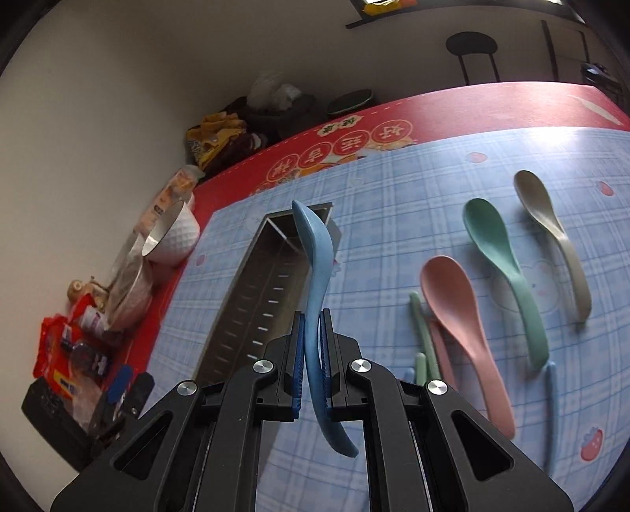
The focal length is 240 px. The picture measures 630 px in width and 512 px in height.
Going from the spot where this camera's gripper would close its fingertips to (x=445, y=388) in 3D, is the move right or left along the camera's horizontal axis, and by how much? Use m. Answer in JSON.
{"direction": "right", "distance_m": 0.041}

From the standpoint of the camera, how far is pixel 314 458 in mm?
143

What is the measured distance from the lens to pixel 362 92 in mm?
889

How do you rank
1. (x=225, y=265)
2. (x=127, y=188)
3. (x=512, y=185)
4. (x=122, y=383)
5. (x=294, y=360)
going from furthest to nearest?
(x=127, y=188) > (x=225, y=265) > (x=122, y=383) > (x=512, y=185) > (x=294, y=360)

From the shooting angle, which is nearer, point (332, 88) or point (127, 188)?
point (127, 188)

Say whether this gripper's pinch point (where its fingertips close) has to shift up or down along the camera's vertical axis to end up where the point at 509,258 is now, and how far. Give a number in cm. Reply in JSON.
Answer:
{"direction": "up", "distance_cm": 3.9}

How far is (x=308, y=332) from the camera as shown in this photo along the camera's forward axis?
0.106 meters

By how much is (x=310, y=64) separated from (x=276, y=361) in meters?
1.241

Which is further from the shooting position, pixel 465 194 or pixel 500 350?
pixel 465 194

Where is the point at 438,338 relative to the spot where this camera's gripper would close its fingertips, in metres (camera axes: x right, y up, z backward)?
(0.089, -0.017, -0.019)

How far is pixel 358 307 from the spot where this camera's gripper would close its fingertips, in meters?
0.086

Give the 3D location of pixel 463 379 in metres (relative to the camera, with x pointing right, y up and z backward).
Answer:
(0.104, -0.080, -0.127)

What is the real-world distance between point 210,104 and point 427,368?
1361 mm

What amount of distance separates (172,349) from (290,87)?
3.320 feet

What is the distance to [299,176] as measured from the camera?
394mm

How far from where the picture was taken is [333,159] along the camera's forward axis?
37.1cm

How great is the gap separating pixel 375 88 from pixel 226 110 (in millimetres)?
713

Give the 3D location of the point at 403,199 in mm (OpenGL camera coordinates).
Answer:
(101, 67, -246)

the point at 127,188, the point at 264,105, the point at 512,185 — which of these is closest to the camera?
the point at 512,185

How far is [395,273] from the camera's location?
204 mm

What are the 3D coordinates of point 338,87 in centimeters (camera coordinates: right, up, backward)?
(13.5, 83.6, -94.4)

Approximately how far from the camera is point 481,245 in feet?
0.527

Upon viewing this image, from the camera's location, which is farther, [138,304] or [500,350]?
[138,304]

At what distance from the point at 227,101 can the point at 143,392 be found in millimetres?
1390

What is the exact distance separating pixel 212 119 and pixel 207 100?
0.955 feet

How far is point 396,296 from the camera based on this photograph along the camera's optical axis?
0.192 m

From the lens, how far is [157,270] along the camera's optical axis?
0.488m
